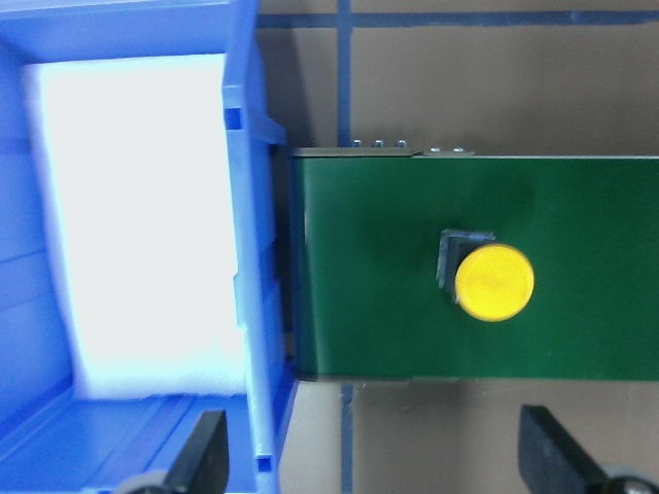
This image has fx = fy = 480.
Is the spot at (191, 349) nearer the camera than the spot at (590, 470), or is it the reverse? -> The spot at (590, 470).
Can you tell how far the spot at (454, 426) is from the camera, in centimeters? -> Roughly 41.3 cm.
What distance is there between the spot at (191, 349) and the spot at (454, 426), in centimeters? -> That's roughly 23.2 cm.
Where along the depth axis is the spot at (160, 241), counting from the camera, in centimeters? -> Roughly 34.8 cm.
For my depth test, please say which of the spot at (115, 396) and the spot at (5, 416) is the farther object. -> The spot at (115, 396) is further.
